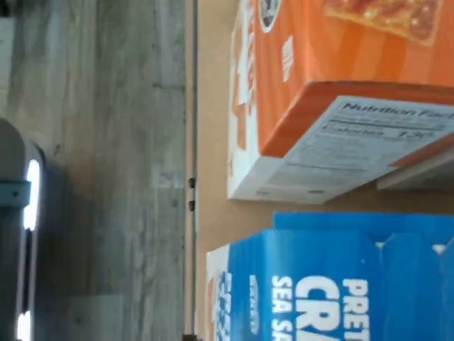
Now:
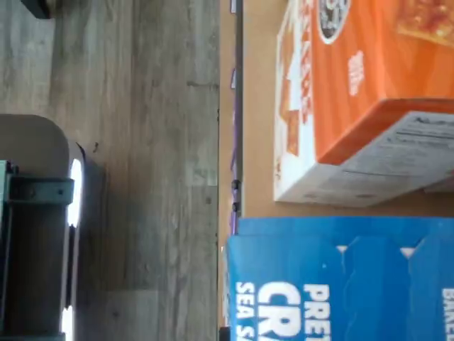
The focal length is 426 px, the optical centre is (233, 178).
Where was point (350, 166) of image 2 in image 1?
[293, 159]
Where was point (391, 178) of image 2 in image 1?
[337, 172]
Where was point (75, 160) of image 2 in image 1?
[32, 162]
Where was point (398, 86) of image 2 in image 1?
[324, 69]
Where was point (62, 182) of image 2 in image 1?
[17, 183]
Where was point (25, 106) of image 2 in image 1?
out of view
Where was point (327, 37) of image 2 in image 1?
[266, 25]
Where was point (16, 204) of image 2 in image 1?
out of view
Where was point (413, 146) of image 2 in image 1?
[350, 136]
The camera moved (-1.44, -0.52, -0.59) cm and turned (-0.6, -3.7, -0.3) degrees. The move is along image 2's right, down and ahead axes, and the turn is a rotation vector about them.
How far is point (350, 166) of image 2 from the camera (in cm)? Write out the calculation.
Match in image 1: (293, 159)
Lens distortion: small
Without the rotation = (293, 159) rotated by (0.6, 3.7, 0.3) degrees = (322, 155)
Parallax in x = 322 - 350 = -28 px
Pixels from centre = 322 - 233 = 89 px
Depth = (focal length * move right - pixels from centre * move ahead) / parallax = (426 * (-1.44) - 89 * (-0.59)) / (-28) = (-613.44 - (-52.51)) / (-28) = -560.93 / (-28) = 20.0 cm
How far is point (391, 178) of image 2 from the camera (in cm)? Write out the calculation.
Match in image 1: (337, 172)
Lens distortion: small
Without the rotation = (337, 172) rotated by (0.6, 3.7, 0.3) degrees = (367, 168)
Parallax in x = 367 - 391 = -24 px
Pixels from centre = 367 - 233 = 134 px
Depth = (focal length * move right - pixels from centre * move ahead) / parallax = (426 * (-1.44) - 134 * (-0.59)) / (-24) = (-613.44 - (-79.06)) / (-24) = -534.38 / (-24) = 22.3 cm
